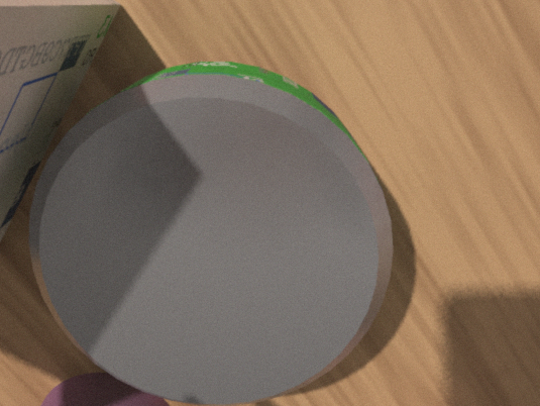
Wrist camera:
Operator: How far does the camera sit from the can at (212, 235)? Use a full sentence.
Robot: In camera coordinates, the can at (212, 235) has a depth of 12.0 centimeters.
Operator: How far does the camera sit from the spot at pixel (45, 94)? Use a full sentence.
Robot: In camera coordinates, the spot at pixel (45, 94) has a depth of 11.7 centimeters.
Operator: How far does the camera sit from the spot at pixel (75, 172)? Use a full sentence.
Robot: In camera coordinates, the spot at pixel (75, 172) has a depth of 11.5 centimeters.
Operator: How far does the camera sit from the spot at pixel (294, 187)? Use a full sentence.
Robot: In camera coordinates, the spot at pixel (294, 187) has a depth of 11.6 centimeters.
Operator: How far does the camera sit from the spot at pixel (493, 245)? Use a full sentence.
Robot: In camera coordinates, the spot at pixel (493, 245) has a depth of 15.9 centimeters.
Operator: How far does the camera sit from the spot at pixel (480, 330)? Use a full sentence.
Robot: In camera coordinates, the spot at pixel (480, 330) has a depth of 16.9 centimeters.
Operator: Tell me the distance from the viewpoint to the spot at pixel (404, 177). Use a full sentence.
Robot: The camera is separated from the spot at pixel (404, 177) by 15.2 centimeters.
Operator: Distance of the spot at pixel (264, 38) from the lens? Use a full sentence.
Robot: As far as I can tell, the spot at pixel (264, 38) is 13.9 centimeters from the camera.
